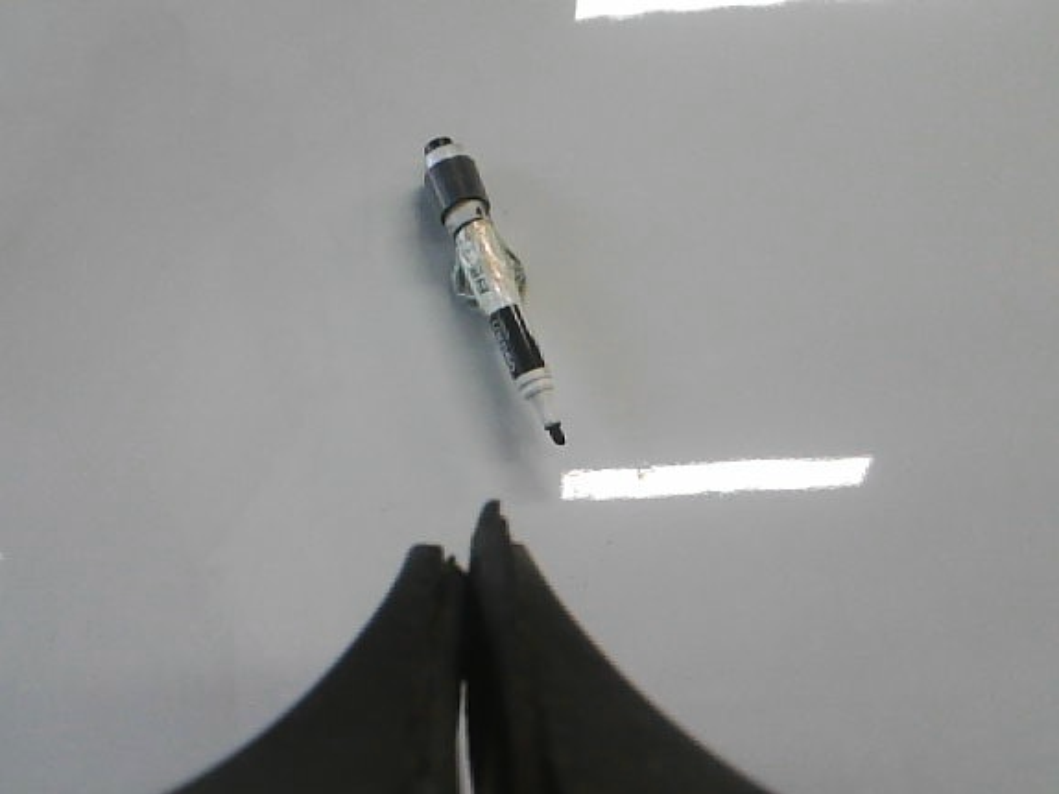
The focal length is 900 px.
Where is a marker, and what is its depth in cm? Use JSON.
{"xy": [489, 277], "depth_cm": 36.2}
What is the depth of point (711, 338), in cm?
38.0
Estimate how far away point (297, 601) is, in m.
0.36
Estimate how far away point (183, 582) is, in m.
0.37
